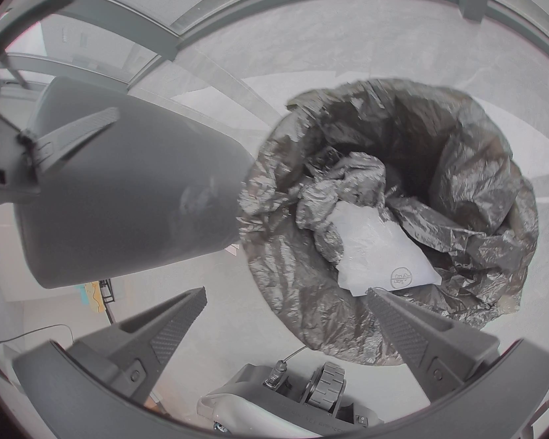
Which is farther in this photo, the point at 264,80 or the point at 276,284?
the point at 264,80

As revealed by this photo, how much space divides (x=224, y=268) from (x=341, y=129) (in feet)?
1.641

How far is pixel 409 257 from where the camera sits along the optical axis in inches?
5.57

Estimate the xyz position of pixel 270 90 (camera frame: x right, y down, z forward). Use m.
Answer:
(-0.014, -0.355, 0.394)

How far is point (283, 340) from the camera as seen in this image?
0.427 metres

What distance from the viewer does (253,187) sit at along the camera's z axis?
139 millimetres

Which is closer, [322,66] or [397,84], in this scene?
[397,84]

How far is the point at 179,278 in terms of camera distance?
0.673 m

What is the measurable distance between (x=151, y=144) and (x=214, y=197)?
5.06 inches

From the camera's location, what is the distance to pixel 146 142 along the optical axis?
0.179 m

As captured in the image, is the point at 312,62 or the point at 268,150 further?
the point at 312,62

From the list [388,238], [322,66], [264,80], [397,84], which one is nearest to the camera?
[397,84]

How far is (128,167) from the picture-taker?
0.161m

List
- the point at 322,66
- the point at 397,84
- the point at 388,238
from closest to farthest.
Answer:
the point at 397,84, the point at 388,238, the point at 322,66

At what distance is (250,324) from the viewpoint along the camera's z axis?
484 mm

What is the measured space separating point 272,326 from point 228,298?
0.169m

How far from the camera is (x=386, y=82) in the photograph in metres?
0.091

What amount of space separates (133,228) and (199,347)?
31.05 inches

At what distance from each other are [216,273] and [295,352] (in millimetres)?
343

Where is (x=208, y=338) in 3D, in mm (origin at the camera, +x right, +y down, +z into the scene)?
(-277, 500, 612)

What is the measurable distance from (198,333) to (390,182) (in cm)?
87.8

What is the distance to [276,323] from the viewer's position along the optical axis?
1.428 ft

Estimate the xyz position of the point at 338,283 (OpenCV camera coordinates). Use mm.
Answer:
(69, 71, 174)
